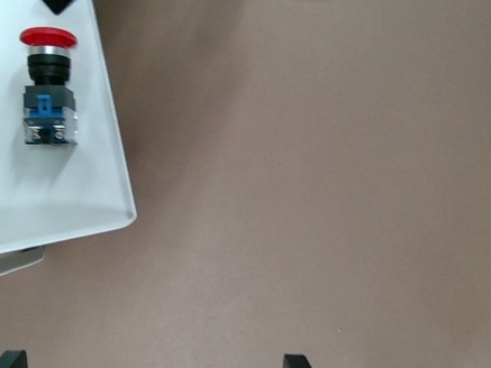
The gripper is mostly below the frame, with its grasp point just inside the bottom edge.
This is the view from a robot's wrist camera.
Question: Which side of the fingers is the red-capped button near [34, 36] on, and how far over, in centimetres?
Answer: Something like 9.3 centimetres to the left.

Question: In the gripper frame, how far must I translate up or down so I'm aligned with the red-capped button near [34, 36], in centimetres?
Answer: Go 16.0 centimetres up.

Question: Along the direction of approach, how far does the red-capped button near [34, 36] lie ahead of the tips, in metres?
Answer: About 0.152 metres.

